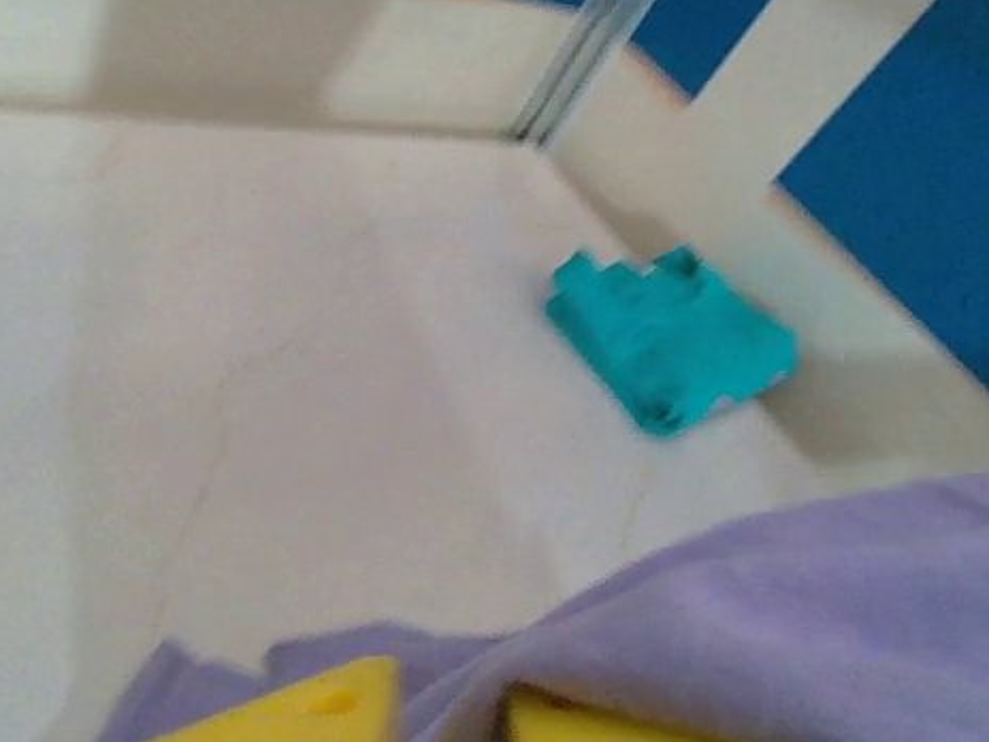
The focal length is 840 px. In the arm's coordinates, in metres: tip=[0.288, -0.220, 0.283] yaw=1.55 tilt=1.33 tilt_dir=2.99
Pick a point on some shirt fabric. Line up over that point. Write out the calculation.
Shirt fabric: at (862, 602)
Going straight down, the gripper lands at: (450, 698)
Error right in the picture ≈ 0.025 m
Error up in the picture ≈ -0.001 m
Picture right, in the arm's axes = (cos(yaw), sin(yaw)) = (cos(1.55), sin(1.55)) = (0.021, 1.000)
Picture up, in the arm's axes = (-sin(yaw), cos(yaw)) = (-1.000, 0.021)
Move = error right × picture right + error up × picture up = 0.025 × (0.021, 1.000) + (-0.001) × (-1.000, 0.021) = (0.002, 0.025) m
New position = tip + move = (0.288, -0.220) + (0.002, 0.025) = (0.290, -0.195) m
Distance to move = √(0.002² + 0.025²) = 0.025 m
Already lined up (within 0.02 m)? 0.025 ≥ 0.02, so no
